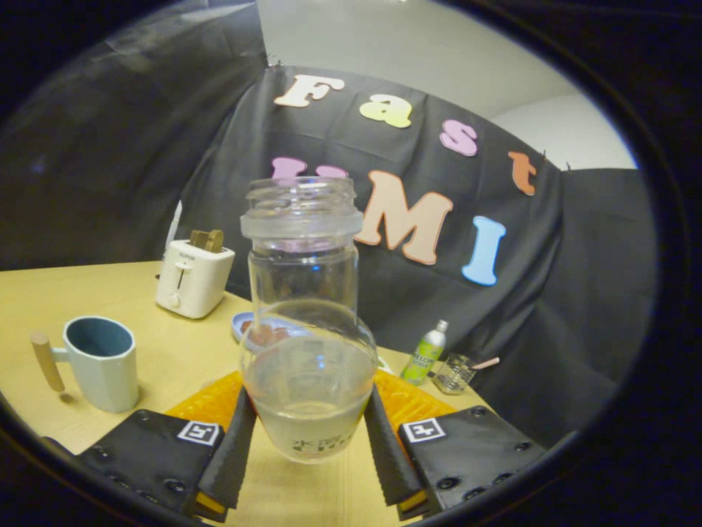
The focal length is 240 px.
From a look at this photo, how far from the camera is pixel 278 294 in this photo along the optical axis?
0.260ft

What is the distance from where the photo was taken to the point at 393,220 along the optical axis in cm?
89.0

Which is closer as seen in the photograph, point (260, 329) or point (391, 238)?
point (260, 329)

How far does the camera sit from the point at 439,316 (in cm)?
86.2

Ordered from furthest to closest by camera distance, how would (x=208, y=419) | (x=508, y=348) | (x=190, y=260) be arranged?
(x=508, y=348) > (x=190, y=260) > (x=208, y=419)

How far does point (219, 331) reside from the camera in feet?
1.432

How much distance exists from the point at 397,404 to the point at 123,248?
38.57 inches

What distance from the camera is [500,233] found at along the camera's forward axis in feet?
2.931

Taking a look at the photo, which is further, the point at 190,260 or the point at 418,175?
the point at 418,175

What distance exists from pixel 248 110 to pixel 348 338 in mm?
1387

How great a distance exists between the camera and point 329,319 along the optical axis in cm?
8.5

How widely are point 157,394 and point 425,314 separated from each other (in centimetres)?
86.2

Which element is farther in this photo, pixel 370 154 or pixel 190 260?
pixel 370 154

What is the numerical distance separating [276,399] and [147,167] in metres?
0.960

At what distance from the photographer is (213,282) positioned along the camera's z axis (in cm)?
46.9

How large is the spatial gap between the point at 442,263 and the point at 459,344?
1.233ft

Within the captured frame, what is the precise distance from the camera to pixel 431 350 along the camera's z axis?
495 millimetres

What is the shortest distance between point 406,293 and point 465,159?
0.767 meters

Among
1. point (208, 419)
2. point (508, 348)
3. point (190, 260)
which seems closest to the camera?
point (208, 419)

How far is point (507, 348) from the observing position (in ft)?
2.694

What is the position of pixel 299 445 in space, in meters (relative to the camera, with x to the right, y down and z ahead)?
(-0.022, 0.108, 0.088)

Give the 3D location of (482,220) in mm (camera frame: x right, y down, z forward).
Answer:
(564, -209, 898)

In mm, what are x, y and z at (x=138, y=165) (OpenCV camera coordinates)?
(-705, -410, 511)
